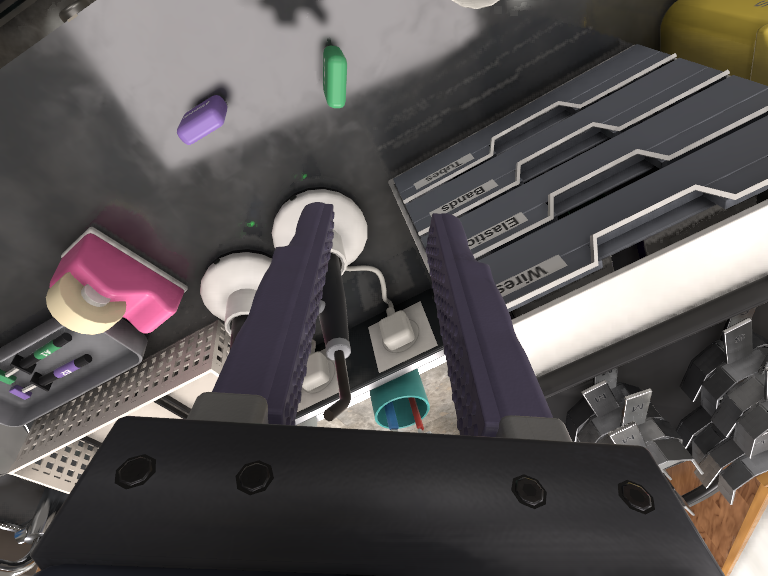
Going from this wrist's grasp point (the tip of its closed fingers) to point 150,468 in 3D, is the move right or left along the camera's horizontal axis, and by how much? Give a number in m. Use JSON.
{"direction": "left", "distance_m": 0.029}

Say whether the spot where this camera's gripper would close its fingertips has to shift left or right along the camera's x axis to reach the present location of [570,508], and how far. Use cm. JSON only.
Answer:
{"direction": "right", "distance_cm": 2.6}

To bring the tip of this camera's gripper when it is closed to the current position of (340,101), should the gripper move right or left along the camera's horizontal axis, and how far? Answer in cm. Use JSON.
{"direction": "left", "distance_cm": 3.5}

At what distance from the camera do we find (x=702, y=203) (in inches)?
10.28

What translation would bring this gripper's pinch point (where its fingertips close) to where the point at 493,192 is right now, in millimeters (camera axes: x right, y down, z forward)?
(91, -55, 179)

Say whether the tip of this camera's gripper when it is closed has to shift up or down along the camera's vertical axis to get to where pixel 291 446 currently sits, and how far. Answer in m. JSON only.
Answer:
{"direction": "down", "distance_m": 0.046}

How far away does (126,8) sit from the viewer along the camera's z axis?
31.5 cm

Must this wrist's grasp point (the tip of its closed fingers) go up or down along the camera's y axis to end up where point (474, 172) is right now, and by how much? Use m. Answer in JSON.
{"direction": "up", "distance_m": 0.079}

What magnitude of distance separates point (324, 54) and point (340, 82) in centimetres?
3.4

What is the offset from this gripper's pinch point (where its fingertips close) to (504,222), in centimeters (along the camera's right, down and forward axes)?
(9.2, -2.5, 15.0)

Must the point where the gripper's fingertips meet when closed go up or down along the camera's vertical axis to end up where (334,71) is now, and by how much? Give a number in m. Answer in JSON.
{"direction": "up", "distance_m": 0.145}

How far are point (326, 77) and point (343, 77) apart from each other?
0.048 feet

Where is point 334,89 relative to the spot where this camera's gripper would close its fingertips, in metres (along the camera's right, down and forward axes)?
(-0.039, -0.135, 0.171)

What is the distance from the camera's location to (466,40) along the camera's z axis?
37.5cm

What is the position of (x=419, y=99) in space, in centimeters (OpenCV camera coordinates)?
(3.4, -17.9, 40.0)

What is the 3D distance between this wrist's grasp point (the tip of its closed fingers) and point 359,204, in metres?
0.301

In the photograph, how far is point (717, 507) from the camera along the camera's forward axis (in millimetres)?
2049

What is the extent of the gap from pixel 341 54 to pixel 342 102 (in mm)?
35

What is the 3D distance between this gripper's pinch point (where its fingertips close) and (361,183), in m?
0.291

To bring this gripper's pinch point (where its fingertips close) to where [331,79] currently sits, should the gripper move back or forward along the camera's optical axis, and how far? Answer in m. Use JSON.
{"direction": "forward", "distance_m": 0.166}
